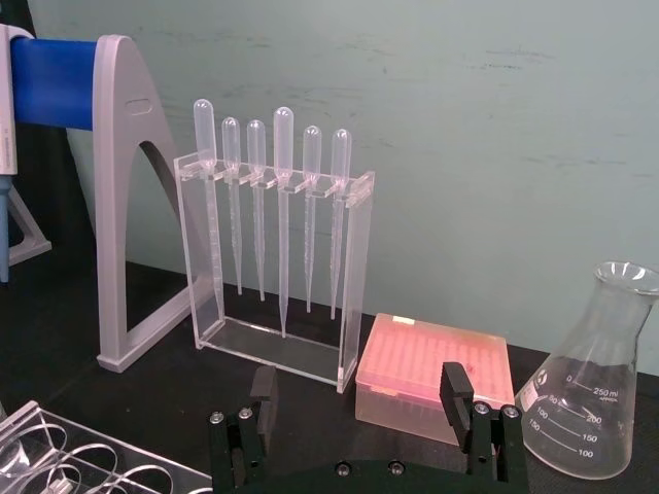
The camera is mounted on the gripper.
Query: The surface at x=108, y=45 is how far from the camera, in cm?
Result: 30
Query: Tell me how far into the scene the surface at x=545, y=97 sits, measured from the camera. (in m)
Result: 0.57
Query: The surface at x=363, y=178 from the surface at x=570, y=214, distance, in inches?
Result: 19
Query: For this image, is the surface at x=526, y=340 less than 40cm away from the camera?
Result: no
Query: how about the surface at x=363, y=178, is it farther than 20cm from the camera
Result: yes
